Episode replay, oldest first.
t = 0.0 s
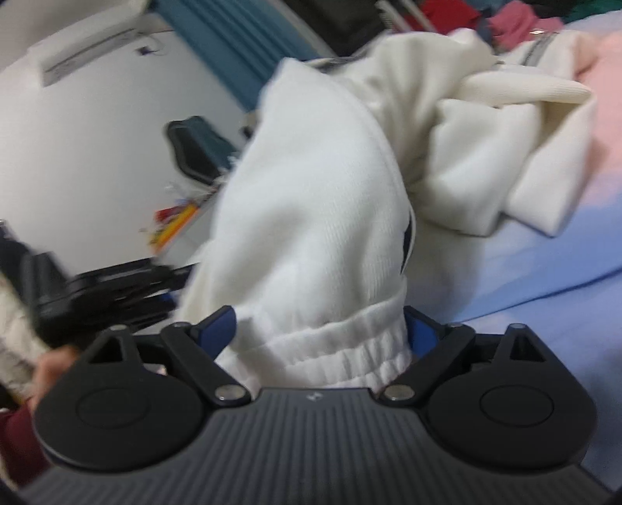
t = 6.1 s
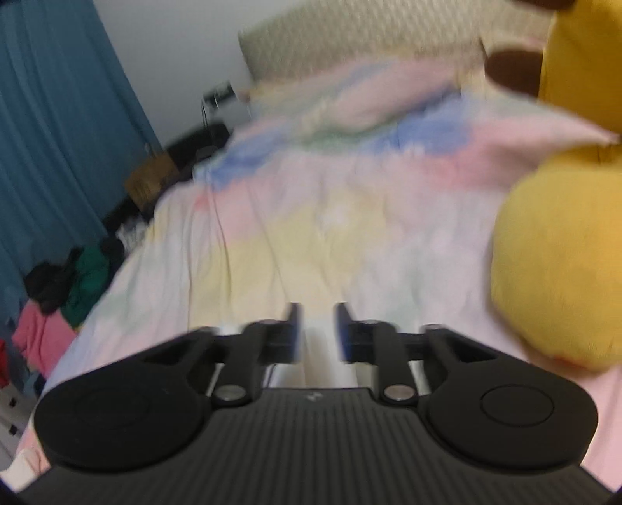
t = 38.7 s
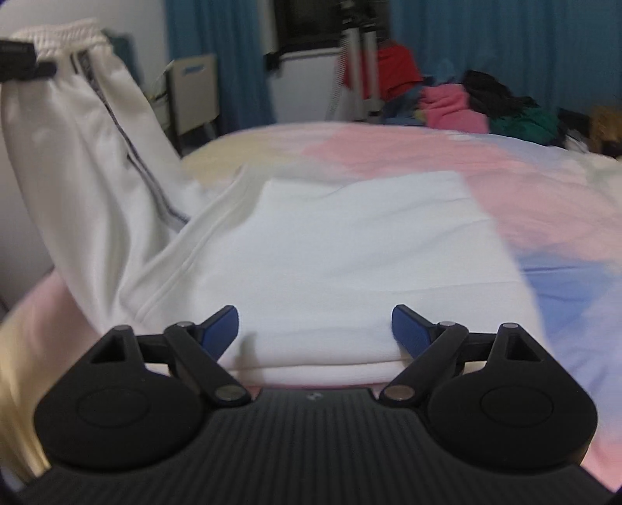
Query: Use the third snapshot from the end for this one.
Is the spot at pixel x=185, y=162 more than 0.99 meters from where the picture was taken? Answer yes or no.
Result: yes
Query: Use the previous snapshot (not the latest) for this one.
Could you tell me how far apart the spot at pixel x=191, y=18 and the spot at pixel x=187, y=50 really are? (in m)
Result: about 0.18 meters
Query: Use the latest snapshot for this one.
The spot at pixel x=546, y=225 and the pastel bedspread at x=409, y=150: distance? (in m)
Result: about 0.31 meters
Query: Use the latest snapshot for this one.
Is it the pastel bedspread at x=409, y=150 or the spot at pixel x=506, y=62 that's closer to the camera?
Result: the pastel bedspread at x=409, y=150
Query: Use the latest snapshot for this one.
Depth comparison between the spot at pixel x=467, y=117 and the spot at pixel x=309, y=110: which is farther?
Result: the spot at pixel x=309, y=110
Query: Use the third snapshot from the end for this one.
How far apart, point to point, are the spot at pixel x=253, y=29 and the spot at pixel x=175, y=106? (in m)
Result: about 0.77 meters
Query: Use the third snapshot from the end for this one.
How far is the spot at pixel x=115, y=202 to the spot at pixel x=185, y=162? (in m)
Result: about 0.53 meters
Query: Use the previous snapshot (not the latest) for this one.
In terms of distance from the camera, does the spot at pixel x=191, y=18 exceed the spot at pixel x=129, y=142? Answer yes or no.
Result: no
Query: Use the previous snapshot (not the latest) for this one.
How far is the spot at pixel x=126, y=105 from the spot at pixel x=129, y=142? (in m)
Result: about 0.26 meters
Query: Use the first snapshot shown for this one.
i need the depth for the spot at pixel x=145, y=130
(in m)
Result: about 1.54 meters
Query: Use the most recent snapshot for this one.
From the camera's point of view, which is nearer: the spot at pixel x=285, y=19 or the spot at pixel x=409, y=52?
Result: the spot at pixel x=409, y=52
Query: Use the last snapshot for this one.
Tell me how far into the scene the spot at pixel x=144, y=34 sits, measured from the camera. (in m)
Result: about 1.36 meters
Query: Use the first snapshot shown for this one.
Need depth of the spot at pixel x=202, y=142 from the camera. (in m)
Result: about 1.77 meters
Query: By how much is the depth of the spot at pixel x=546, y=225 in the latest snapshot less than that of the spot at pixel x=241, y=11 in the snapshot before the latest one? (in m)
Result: 0.69 meters
